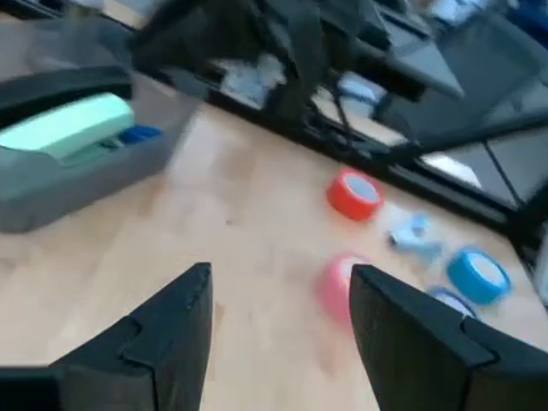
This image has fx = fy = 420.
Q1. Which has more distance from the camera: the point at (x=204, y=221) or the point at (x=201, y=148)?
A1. point at (x=201, y=148)

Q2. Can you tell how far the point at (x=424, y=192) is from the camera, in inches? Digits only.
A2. 22.7

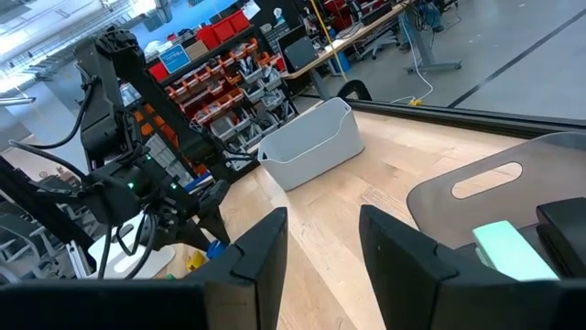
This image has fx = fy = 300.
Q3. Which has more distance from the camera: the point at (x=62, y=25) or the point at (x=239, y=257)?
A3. point at (x=62, y=25)

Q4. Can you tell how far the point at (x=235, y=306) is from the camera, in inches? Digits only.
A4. 1.8

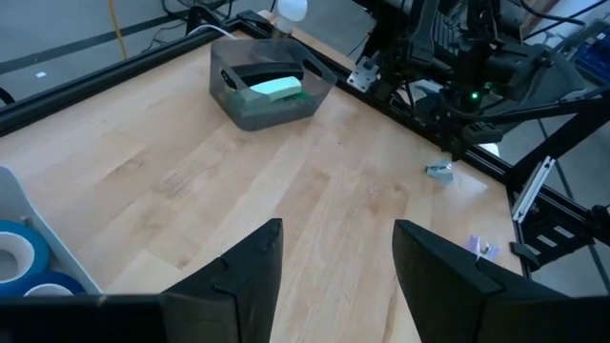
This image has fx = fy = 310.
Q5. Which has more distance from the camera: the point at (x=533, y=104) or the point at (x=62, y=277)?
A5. point at (x=533, y=104)

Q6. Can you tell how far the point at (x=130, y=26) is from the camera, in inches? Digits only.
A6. 77.7

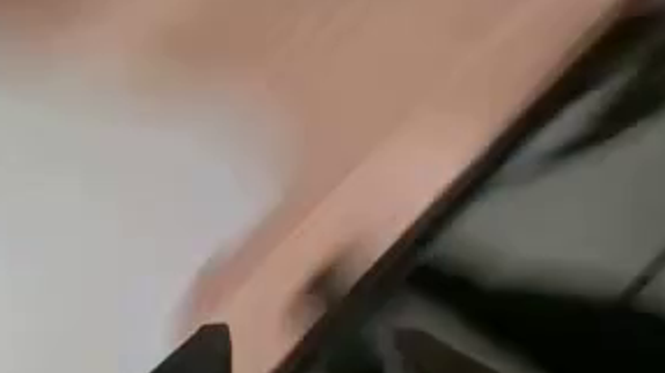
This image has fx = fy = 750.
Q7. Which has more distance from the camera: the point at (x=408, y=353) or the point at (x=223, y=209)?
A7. point at (x=223, y=209)

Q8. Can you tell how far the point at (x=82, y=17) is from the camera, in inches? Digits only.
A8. 8.0

